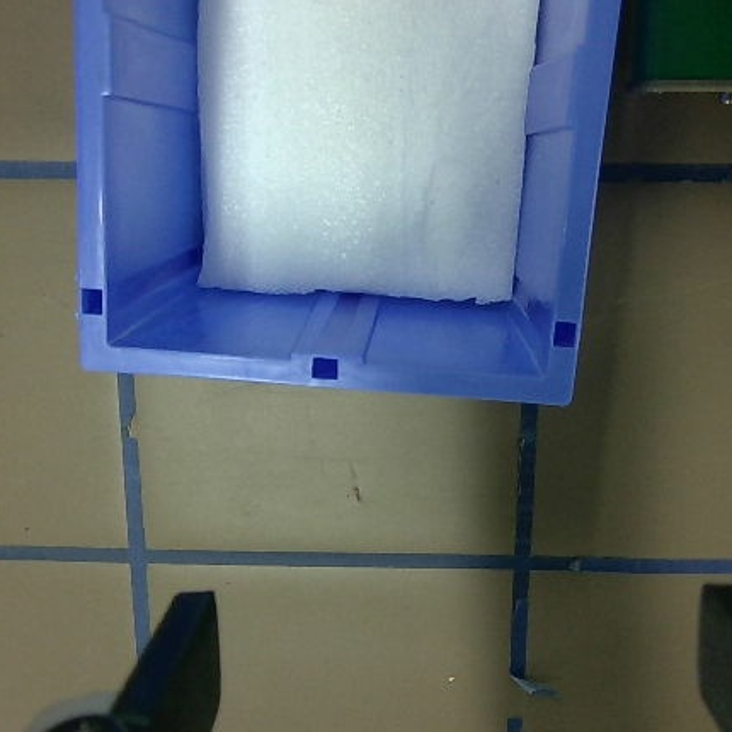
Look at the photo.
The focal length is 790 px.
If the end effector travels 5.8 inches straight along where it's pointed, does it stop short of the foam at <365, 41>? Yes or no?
yes
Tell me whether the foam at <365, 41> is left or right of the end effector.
left
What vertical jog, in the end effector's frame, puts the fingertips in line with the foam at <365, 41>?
up by 6.7 inches
